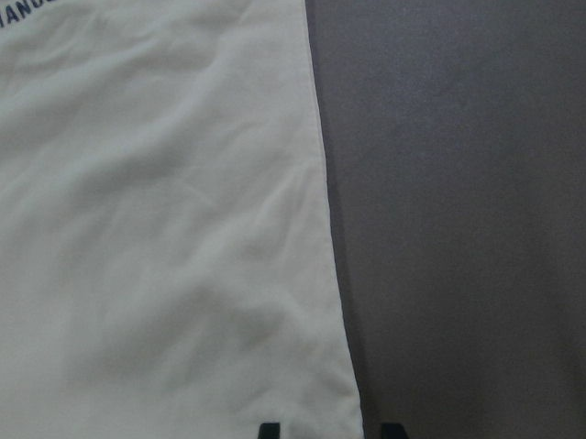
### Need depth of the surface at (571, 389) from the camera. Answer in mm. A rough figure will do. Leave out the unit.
161

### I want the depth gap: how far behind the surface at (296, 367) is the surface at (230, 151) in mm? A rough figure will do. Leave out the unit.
26

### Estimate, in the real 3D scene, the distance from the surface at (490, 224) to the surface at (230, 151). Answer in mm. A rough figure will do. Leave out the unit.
117

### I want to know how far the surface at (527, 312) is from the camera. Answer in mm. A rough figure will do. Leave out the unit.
169

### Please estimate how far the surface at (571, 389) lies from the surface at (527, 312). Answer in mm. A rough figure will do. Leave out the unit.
32

